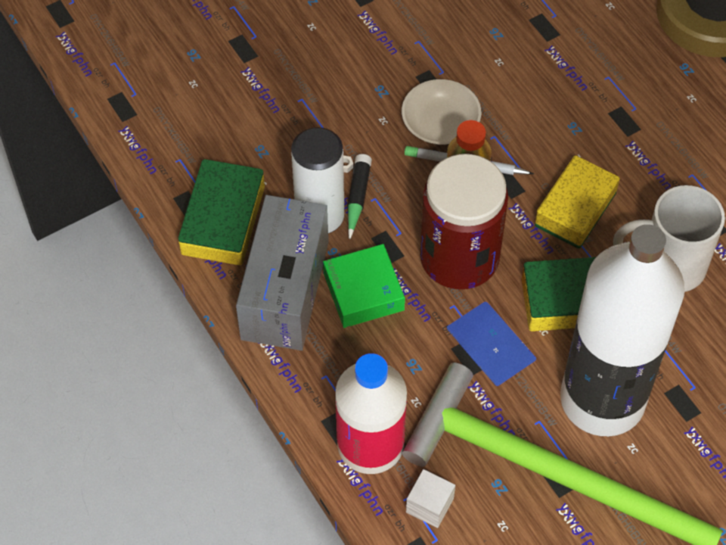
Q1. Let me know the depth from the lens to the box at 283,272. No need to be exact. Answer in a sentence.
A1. The camera is separated from the box at 283,272 by 6 feet.

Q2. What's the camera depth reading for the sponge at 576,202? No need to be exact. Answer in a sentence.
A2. In this image, the depth of the sponge at 576,202 is roughly 6 feet.

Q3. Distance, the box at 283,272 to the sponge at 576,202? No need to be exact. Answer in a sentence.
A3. The box at 283,272 and the sponge at 576,202 sit about 1 foot from each other.

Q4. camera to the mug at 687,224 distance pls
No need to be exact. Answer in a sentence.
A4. Along the camera's viewing axis, the mug at 687,224 is 6 feet out.

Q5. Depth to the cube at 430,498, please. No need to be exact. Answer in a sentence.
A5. The distance between the camera and the cube at 430,498 comes out to 5 feet.

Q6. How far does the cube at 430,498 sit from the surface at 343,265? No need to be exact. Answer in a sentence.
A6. Measured in 3D, the distance from the surface at 343,265 to the cube at 430,498 is 1 foot.

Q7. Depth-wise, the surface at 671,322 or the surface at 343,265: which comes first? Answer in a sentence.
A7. Of the surface at 671,322 and the surface at 343,265, nearest the camera position is the surface at 671,322.

